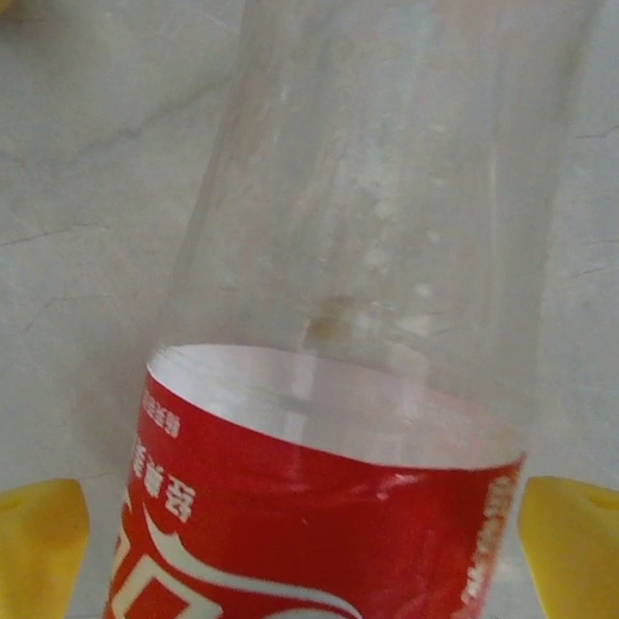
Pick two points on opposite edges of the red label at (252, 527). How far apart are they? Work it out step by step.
Actual size ≈ 5.1 cm
Endpoints: (126, 499), (486, 580)
Apparent size = √((486 − 126)² + (580 − 499)²) = 369 px
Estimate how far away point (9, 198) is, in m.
0.11
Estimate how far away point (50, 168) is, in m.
0.11
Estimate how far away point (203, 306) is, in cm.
11.6
